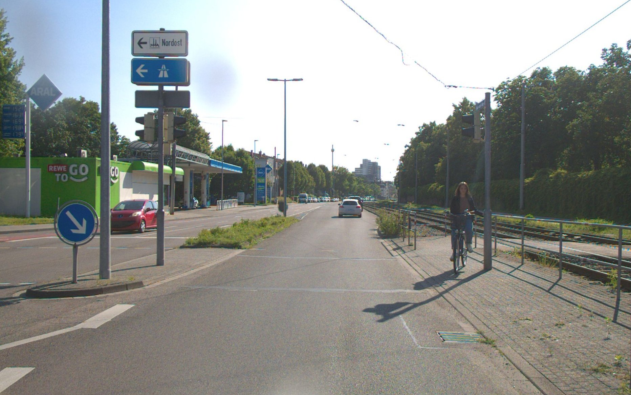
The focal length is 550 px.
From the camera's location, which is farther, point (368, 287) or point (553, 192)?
point (553, 192)

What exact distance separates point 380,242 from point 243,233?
4.65 m

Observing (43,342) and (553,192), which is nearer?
(43,342)

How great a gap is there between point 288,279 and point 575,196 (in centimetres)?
3133

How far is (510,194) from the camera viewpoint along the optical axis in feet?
162

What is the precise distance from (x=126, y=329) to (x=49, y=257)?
836 cm

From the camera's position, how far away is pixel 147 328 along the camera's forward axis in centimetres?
633

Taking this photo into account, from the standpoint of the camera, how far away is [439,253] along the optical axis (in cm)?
1428

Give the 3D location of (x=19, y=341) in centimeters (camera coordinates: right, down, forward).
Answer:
(-309, 143, 574)

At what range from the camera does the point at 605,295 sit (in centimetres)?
794

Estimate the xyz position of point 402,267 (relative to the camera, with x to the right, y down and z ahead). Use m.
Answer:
(1.93, 1.47, 12.13)

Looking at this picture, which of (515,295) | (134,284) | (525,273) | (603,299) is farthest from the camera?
(525,273)

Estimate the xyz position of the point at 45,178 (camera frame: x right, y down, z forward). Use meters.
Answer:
(-17.06, -1.15, 34.69)

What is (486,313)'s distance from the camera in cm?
724

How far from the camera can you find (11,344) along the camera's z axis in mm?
5519

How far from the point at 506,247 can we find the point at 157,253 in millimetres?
9609

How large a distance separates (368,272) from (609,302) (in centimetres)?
465

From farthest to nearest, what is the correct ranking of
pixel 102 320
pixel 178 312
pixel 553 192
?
pixel 553 192 > pixel 178 312 > pixel 102 320

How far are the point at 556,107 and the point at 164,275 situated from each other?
51013 millimetres

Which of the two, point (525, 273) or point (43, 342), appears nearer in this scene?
point (43, 342)

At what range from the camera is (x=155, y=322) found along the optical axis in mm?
6566

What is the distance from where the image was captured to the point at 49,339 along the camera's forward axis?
5686 millimetres

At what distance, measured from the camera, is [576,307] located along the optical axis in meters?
7.28
